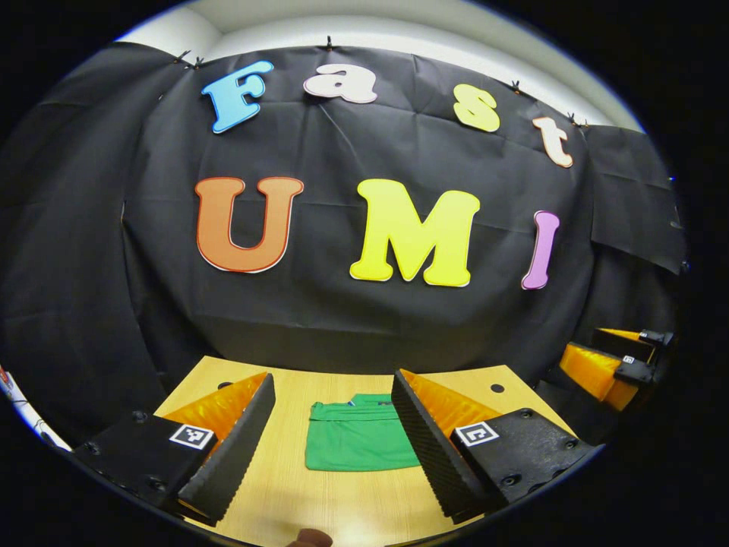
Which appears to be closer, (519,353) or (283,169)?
(283,169)

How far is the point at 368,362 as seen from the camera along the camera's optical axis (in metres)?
0.671

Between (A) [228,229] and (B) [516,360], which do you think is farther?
(B) [516,360]

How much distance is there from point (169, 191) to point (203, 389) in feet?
2.080

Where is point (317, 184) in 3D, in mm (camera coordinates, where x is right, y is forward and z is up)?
(-116, 573, 257)

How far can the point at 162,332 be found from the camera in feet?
1.808

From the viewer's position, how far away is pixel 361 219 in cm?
59.8

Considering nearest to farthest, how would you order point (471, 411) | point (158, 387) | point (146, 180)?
point (471, 411), point (146, 180), point (158, 387)

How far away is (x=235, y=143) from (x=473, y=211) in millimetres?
703

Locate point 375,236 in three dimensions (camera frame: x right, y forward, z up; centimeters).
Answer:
(2.9, 60.4, 10.5)

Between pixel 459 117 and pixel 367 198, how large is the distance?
46.5 centimetres

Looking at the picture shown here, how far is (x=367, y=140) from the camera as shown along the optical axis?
56.4cm

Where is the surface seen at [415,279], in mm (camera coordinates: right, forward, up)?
(136, 634, -19)

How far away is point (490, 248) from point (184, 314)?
92.3cm

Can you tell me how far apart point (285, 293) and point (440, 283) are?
41.5 centimetres

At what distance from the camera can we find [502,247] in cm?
64.9

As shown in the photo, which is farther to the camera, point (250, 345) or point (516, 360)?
point (516, 360)

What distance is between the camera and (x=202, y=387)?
47.4 centimetres

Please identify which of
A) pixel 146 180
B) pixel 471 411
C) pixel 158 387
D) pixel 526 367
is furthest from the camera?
pixel 526 367

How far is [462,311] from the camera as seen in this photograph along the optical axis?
0.656 m

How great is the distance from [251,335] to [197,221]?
39.5 cm

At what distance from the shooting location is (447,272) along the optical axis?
0.636 meters

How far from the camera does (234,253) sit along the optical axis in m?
0.561
